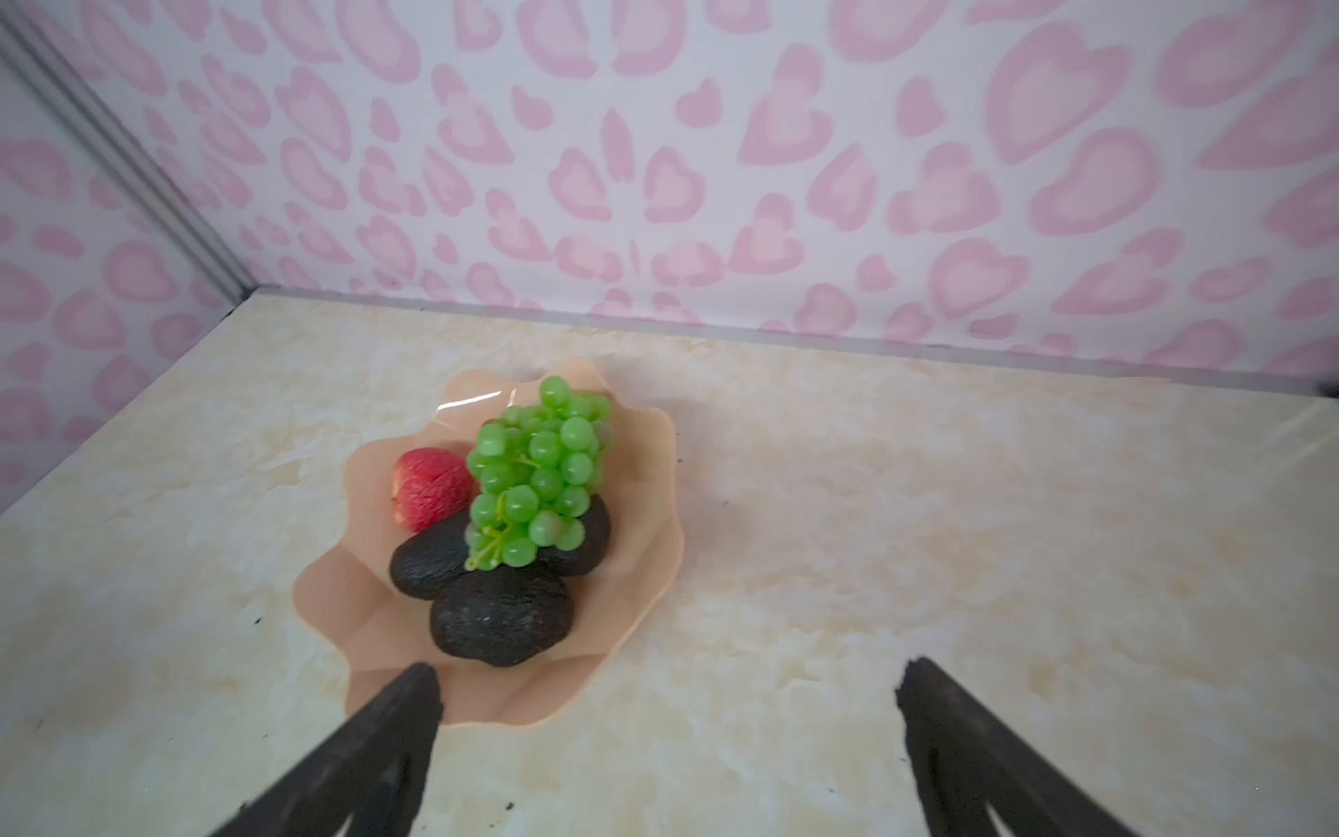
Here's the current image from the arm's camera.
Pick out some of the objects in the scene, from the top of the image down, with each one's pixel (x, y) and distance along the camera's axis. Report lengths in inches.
1. green grape bunch: [537, 470], 10.6 in
2. black avocado: [596, 521], 11.9 in
3. black avocado: [427, 562], 11.9 in
4. beige fruit bowl: [347, 596], 11.8 in
5. black avocado: [503, 616], 10.5 in

